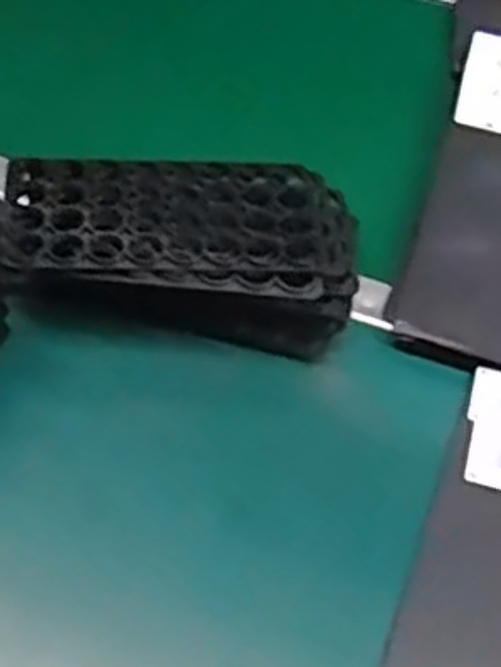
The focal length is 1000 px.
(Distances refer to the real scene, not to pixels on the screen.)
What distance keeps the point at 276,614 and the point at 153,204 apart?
257 mm

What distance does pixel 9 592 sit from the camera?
0.500 meters

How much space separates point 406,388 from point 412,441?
1.49 inches

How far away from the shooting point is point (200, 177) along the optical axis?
0.640 metres

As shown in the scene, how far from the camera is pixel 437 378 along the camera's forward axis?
0.617 m

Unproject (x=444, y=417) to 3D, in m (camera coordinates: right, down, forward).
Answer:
(0.113, 0.049, 0.599)

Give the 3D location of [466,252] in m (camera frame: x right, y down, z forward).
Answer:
(0.144, -0.054, 0.684)

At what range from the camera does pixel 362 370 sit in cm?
62.1

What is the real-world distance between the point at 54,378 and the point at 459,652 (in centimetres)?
26.5

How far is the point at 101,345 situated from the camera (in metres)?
0.608

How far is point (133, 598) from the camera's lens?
0.509 metres

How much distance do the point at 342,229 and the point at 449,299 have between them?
82mm

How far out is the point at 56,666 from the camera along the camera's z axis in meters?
0.479

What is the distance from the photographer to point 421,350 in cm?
62.9

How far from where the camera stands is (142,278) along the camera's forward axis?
1.906ft

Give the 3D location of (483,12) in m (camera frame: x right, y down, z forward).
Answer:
(0.213, -0.296, 0.938)

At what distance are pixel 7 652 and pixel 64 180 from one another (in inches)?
11.42
